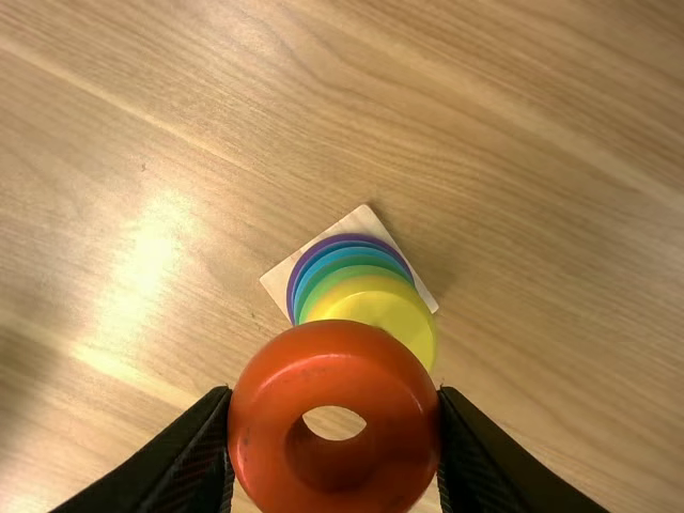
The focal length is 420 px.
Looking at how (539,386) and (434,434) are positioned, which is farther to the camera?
(539,386)

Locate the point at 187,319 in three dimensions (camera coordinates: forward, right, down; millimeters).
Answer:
(282, -100, 41)

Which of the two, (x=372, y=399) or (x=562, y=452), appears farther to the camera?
(x=562, y=452)

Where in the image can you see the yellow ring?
(385,308)

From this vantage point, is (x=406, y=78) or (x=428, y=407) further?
(x=406, y=78)

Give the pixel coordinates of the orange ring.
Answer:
[333, 358]

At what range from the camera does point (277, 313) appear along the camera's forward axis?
28.3 cm

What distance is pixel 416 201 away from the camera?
27.8 cm

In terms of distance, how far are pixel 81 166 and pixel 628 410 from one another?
1.373 feet

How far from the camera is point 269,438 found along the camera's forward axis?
85mm

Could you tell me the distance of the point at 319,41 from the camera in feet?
0.871

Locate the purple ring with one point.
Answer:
(342, 238)

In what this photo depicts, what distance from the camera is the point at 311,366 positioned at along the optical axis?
0.083m

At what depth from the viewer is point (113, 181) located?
0.271 meters

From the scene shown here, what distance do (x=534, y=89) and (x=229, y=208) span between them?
21.8 centimetres

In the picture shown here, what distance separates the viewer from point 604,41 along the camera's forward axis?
271 mm

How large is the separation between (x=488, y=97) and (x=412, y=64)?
0.055 meters

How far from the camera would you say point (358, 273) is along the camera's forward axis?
0.162m

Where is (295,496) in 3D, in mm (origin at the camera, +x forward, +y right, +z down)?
(86, -8, 50)

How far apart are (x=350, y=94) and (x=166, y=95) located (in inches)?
4.68
